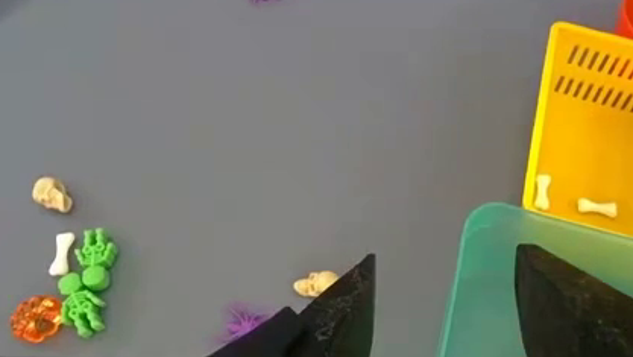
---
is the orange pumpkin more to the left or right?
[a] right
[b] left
b
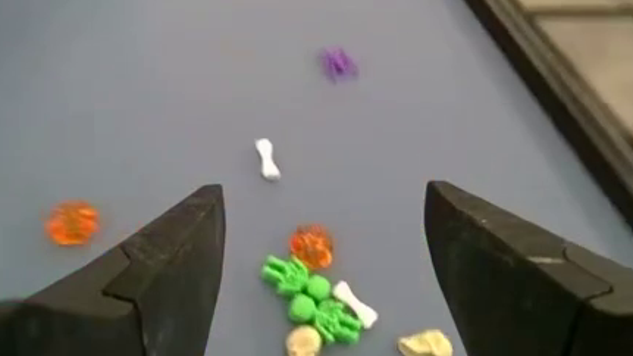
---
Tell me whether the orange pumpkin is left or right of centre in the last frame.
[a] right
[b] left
b
